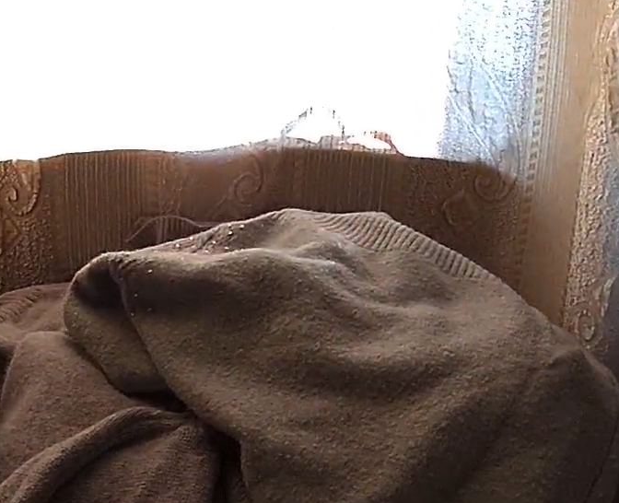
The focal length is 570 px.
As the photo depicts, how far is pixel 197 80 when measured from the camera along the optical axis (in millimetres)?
377

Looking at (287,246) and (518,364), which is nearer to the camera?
(518,364)

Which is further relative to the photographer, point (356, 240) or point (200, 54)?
point (200, 54)

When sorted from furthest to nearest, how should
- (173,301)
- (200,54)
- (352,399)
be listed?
(200,54) → (173,301) → (352,399)

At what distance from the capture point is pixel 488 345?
0.22 meters

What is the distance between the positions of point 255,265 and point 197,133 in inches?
7.12

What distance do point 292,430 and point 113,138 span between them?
0.27 metres

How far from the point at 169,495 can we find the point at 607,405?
185 mm

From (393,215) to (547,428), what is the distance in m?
0.24

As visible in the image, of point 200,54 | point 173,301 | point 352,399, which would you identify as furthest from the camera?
point 200,54

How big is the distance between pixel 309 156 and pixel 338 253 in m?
0.15

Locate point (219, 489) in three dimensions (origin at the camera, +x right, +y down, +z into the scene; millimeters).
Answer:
(-36, 87, 198)

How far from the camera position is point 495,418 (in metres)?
0.19

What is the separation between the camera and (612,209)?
0.30 meters

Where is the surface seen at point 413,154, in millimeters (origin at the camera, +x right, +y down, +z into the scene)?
(72, -73, 408)

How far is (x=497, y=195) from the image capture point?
0.42 metres

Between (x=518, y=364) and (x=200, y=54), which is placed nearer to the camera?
(x=518, y=364)

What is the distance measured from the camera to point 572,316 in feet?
1.10

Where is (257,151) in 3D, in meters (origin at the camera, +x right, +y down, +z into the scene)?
(-0.037, -0.070, 0.391)

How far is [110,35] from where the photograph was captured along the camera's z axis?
1.177ft

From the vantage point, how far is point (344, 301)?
9.20 inches

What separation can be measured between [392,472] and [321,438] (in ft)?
0.09

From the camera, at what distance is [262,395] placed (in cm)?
20.7
